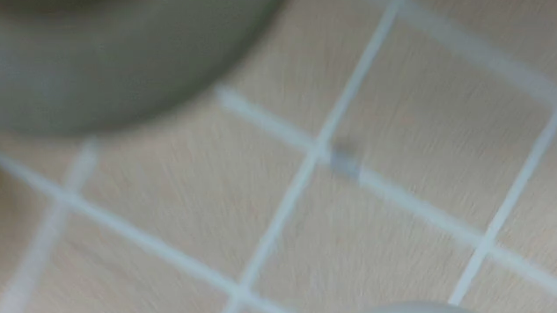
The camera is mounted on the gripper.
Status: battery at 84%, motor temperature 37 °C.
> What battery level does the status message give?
84%
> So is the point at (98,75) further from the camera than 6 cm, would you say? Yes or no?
Yes
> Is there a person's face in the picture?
No, there is no face in view.
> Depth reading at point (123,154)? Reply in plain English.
Maybe 19.2 cm.
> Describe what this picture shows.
A blurry close view of a tan surface crossed by pale lines in a grid, with a greyish rounded object in the top left corner and part of a pale rounded shape at the bottom edge.
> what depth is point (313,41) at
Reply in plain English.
Somewhere near 18.6 cm.
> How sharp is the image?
Blurry and out of focus
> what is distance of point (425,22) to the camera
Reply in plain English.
18.2 cm.
